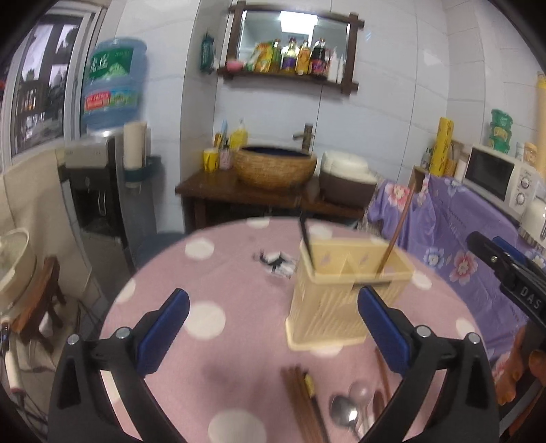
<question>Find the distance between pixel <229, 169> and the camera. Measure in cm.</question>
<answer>108 centimeters</answer>
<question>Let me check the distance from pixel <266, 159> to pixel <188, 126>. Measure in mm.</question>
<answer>408 millimeters</answer>
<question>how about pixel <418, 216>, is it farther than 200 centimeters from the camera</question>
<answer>no</answer>
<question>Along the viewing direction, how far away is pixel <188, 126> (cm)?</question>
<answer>81 centimeters</answer>
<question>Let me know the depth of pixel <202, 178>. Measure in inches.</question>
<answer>37 inches</answer>
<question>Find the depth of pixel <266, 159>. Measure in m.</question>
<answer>0.76 meters</answer>
